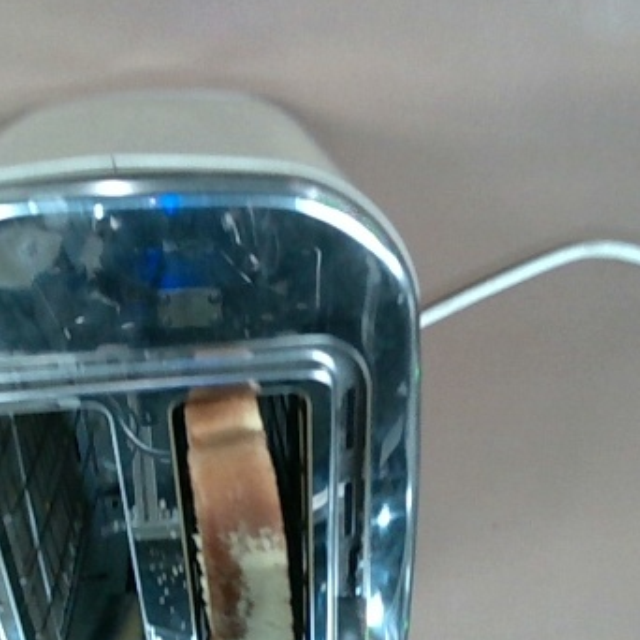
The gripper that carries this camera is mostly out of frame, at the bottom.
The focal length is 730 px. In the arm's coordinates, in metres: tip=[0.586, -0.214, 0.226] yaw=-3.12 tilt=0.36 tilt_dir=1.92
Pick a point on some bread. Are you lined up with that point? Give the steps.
Bread: pixel (236, 502)
Spot straight below the gripper: (236, 589)
Gap right in the picture ≈ 0.001 m
Gap up in the picture ≈ 0.021 m
Picture right, in the arm's axes = (cos(yaw), sin(yaw)) = (cos(-3.12), sin(-3.12)) = (-1.000, -0.022)
Picture up, in the arm's axes = (-sin(yaw), cos(yaw)) = (0.022, -1.000)
Move = gap right × picture right + gap up × picture up = 0.001 × (-1.000, -0.022) + 0.021 × (0.022, -1.000) = (-0.001, -0.021) m
Goal = tip + move = (0.586, -0.214) + (-0.001, -0.021) = (0.585, -0.235) m
Length of the move = √((-0.001)² + (-0.021)²) = 0.021 m
Lined up (within 0.02 m)? 0.021 ≥ 0.02, so no
